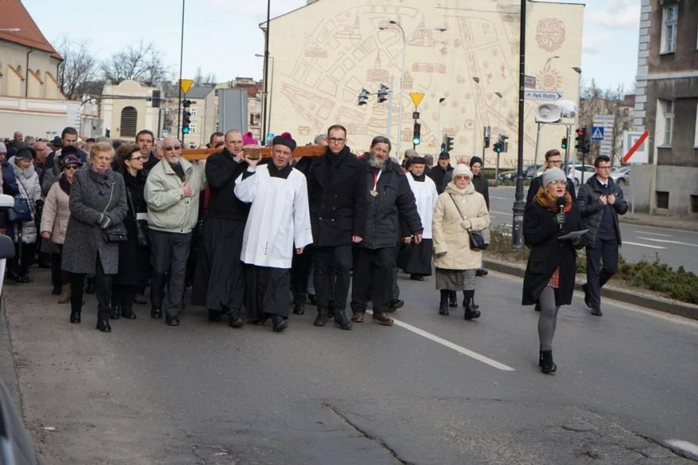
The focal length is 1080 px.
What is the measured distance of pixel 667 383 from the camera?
30.0 feet

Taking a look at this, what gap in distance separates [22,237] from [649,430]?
377 inches

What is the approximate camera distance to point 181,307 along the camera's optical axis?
11914 millimetres

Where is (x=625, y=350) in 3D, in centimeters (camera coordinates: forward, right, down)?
(1077, 275, 117)

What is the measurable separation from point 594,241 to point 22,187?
745 centimetres

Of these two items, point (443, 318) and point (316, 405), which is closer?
point (316, 405)

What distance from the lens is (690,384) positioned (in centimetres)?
916

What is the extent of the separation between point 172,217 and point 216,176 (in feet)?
2.17

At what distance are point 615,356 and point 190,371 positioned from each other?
4.15 meters

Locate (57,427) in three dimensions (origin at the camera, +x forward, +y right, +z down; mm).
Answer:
(6809, -1828, 1222)

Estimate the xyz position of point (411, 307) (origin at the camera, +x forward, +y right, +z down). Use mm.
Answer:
(13266, 760, 914)

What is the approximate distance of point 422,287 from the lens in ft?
50.6

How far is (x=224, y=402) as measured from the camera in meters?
7.65

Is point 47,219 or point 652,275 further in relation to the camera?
point 652,275

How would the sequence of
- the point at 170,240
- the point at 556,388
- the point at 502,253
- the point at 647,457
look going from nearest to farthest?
1. the point at 647,457
2. the point at 556,388
3. the point at 170,240
4. the point at 502,253

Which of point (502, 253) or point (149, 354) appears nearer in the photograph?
point (149, 354)

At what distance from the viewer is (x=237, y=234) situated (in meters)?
11.2

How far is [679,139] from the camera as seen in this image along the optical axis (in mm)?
40000

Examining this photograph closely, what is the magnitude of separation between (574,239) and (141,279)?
485 centimetres

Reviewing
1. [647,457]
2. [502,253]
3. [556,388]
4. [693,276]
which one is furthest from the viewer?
[502,253]

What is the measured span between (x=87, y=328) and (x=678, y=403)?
5653mm

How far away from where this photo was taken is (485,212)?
12672mm

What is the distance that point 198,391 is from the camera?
26.2 ft
